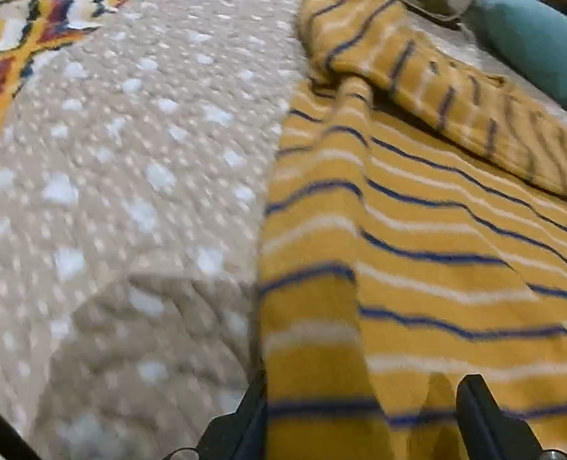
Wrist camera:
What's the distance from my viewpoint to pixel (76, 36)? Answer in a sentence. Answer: Pixel (76, 36) sits 22.8 cm from the camera.
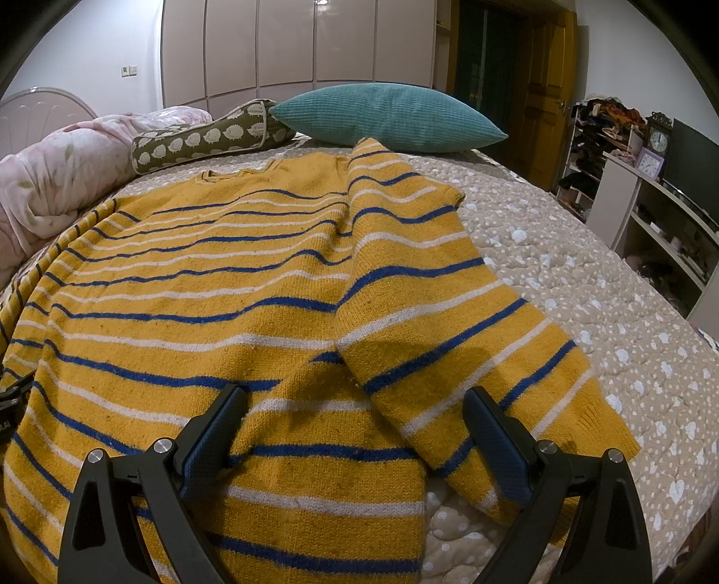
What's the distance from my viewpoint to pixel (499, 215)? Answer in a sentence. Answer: Pixel (499, 215) sits 25.8 cm from the camera.
